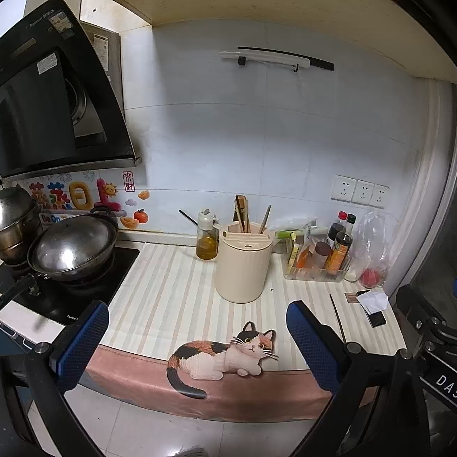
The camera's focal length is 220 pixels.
(1) I need the width of the cream cylindrical utensil holder.
1. 0.137 m 2. 0.030 m 3. 0.293 m 4. 0.064 m
Solution: 1
